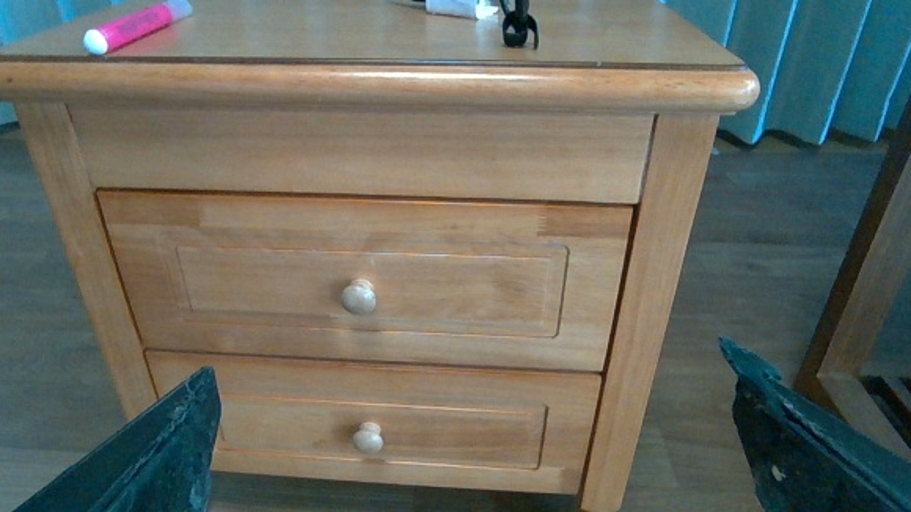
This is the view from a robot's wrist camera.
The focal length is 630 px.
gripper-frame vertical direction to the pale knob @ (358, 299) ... down
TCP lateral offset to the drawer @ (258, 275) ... left: 0.12 m
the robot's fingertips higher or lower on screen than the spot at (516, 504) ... higher
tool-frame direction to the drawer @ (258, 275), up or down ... down
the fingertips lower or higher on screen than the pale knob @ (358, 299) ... lower
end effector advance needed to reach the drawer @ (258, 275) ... 0.31 m
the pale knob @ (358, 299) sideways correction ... left: 0.05 m
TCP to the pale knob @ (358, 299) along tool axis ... 0.29 m
